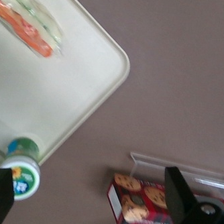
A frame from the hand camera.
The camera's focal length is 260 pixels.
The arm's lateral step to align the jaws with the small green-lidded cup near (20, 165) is 104 mm to the left.
